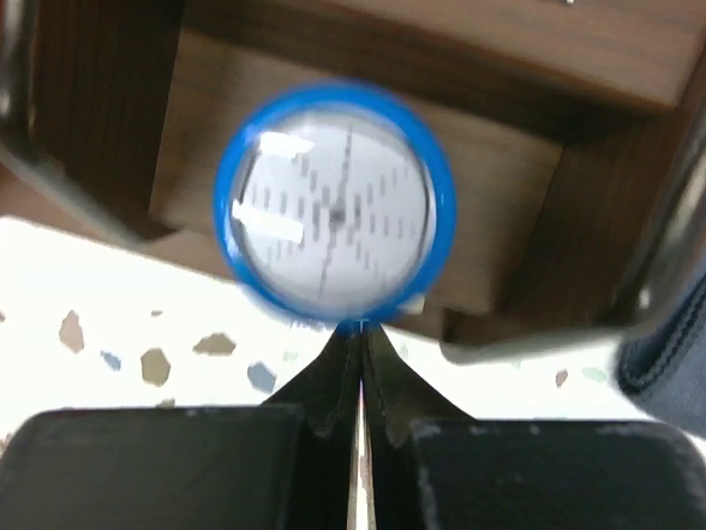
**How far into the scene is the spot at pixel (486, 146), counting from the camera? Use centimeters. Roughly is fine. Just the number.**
11

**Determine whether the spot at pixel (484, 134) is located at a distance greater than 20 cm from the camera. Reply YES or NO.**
NO.

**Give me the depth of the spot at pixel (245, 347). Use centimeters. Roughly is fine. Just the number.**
22

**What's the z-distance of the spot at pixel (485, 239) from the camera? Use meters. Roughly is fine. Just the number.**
0.11

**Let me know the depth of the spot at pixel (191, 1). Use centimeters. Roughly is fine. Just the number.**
11

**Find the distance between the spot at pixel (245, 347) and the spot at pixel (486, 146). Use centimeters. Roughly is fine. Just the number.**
15

